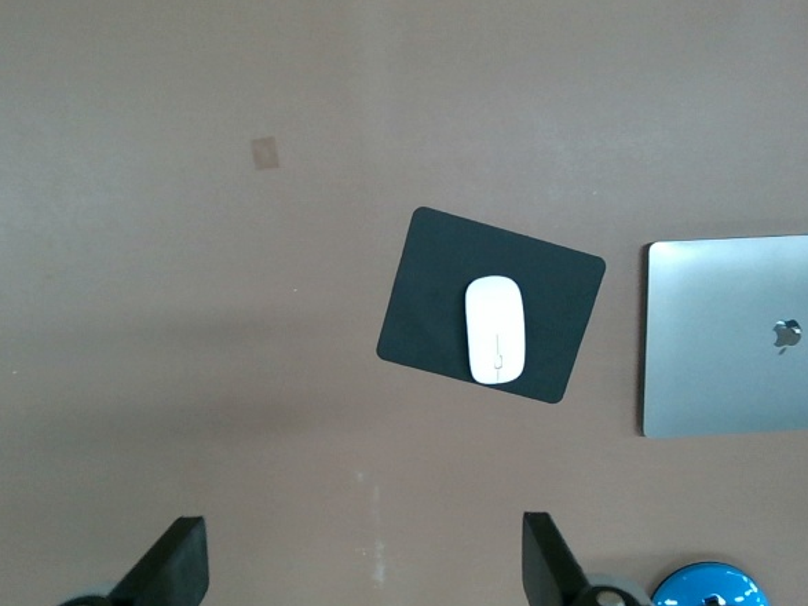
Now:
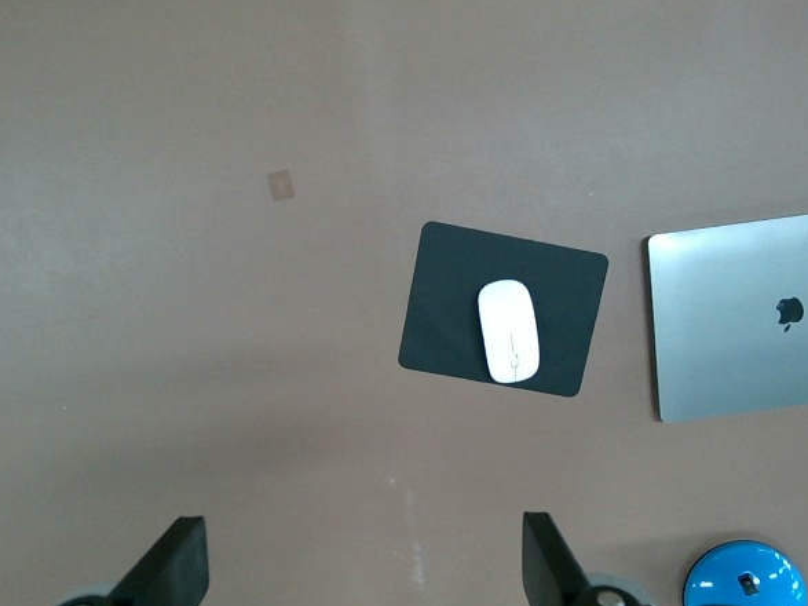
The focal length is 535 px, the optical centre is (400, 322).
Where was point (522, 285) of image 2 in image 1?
[513, 283]
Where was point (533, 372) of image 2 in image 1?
[516, 375]
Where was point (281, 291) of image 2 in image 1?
[257, 267]
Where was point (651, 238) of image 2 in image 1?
[652, 245]
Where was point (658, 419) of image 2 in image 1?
[641, 434]
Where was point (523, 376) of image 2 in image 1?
[506, 378]
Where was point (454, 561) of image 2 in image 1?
[418, 562]
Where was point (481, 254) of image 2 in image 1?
[473, 246]
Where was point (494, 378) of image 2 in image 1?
[476, 377]
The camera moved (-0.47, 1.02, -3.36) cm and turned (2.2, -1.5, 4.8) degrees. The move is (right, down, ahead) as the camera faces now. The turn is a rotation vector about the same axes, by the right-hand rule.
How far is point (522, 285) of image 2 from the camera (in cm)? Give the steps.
Match in image 1: (513, 283)
Lens distortion: small
With the camera's turn undone = (513, 283) rotated by (-2.2, 1.5, -4.8) degrees = (525, 293)
Shift in y = 293 − 285 = 8 px, too small to triangulate
Estimated depth ≈ 57.6 cm
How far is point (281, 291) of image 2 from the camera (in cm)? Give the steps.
Match in image 1: (257, 267)
Lens distortion: small
With the camera's turn undone = (257, 267) rotated by (-2.2, 1.5, -4.8) degrees = (269, 299)
Shift in x = 269 − 281 = -12 px
Pixels from centre = 269 − 400 = -131 px
Depth = (focal length × move right − pixels from centre × move ahead) ÷ shift = (535 × (-0.47) − (-131) × (-3.36)) ÷ (-12) = (-251.45 − 440.16) ÷ (-12) = -691.61 ÷ (-12) = 57.6 cm
